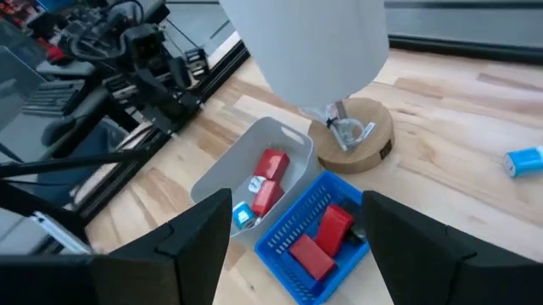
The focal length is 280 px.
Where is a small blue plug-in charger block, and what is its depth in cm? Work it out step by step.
Location: (523, 161)
Edges: (521, 150), (526, 173)
Apparent span = √((526 − 521)² + (173 − 150)²) = 24 px
True span ≈ 2.8 cm
Distance = focal length × true span ÷ apparent span = 280 × 2.8 ÷ 24 = 32.7 cm
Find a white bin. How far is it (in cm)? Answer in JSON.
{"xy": [268, 135], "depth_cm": 51.4}
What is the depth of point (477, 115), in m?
0.413
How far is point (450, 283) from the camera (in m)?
0.060
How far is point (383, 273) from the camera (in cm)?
8.9
